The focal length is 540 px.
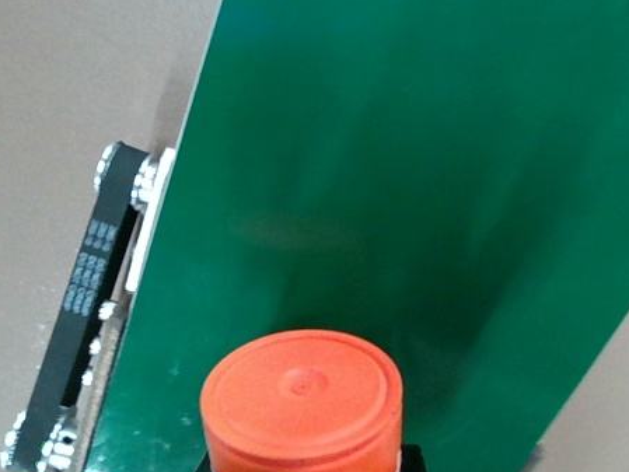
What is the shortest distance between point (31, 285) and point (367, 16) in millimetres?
190

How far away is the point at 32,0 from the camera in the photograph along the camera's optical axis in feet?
0.675

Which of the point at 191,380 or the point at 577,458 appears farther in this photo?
the point at 577,458

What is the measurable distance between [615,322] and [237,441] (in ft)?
0.420

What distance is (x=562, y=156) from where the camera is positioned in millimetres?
150

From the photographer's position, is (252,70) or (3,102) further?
(3,102)

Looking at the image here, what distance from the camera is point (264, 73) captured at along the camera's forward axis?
14.6 centimetres

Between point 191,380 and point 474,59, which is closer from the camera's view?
point 474,59

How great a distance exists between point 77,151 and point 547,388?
19.9 cm

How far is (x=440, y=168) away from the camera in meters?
0.153

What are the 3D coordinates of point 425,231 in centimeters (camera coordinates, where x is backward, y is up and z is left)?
(-15.9, 0.1, -3.3)

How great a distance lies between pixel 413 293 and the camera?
0.544 ft

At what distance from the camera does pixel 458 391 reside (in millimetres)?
178

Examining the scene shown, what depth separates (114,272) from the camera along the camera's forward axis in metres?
0.191

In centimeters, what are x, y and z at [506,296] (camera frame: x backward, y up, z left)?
(-16.5, -1.9, -6.0)

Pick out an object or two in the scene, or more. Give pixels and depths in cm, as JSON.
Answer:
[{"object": "orange cylinder", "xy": [304, 453], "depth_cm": 10.3}]

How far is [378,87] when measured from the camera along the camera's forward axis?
0.146m

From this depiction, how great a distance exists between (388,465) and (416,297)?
6.2 cm
